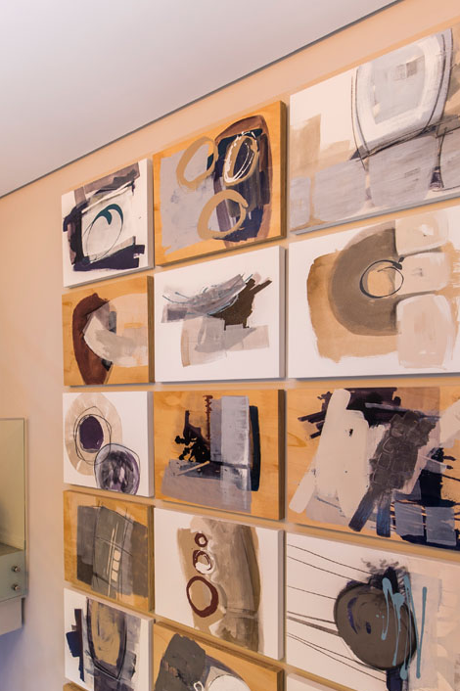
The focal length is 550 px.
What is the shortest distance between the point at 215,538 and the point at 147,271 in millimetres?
1128

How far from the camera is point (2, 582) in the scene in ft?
8.82

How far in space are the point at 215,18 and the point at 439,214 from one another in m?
0.95

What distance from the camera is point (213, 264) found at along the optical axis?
2084 mm

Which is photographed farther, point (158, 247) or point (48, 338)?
point (48, 338)

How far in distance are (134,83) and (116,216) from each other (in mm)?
521

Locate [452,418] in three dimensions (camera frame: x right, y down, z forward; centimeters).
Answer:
(59, 20, 153)

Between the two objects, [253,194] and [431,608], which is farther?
[253,194]

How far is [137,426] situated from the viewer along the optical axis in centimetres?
228

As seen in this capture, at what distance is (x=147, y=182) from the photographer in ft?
7.67

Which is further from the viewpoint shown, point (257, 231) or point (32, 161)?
point (32, 161)

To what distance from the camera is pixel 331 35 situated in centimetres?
194

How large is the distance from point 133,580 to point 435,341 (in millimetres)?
1550

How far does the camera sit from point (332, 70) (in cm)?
192

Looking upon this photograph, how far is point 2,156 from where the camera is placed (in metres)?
2.71

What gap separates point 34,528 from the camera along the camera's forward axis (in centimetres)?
276

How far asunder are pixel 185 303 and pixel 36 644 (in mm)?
2043

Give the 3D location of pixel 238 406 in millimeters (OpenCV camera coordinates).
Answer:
(25, 225, 1948)

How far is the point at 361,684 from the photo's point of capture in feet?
5.29

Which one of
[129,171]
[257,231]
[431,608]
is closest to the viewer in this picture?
[431,608]

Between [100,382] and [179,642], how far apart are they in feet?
3.80

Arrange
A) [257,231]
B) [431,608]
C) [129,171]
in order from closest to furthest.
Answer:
[431,608], [257,231], [129,171]

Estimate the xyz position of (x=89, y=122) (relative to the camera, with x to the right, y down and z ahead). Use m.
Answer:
(-0.62, -0.95, 2.43)
